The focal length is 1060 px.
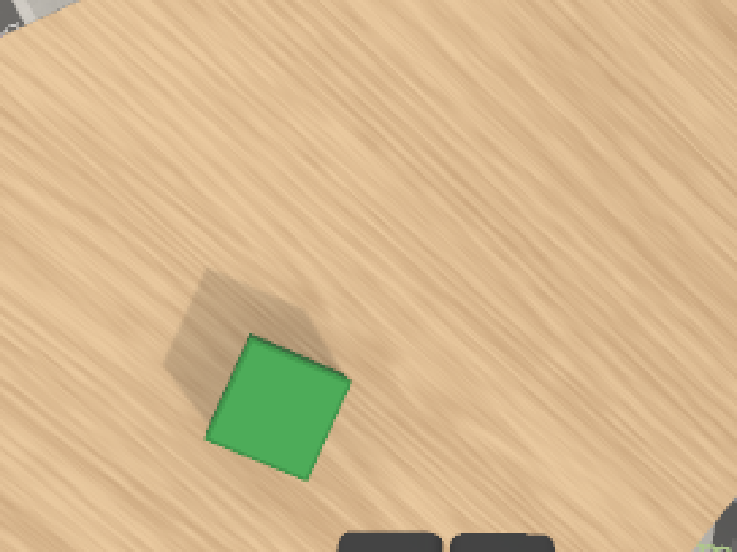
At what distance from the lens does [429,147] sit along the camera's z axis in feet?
1.17

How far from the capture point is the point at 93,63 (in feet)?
1.13

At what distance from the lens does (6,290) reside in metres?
0.34

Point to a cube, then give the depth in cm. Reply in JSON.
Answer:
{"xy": [277, 407], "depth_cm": 31.6}

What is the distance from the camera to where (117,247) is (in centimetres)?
34.4

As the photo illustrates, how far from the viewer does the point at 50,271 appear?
34.2 centimetres

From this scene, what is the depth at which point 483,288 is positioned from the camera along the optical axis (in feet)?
1.17

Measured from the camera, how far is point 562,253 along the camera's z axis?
0.36 m

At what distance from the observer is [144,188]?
1.133 feet
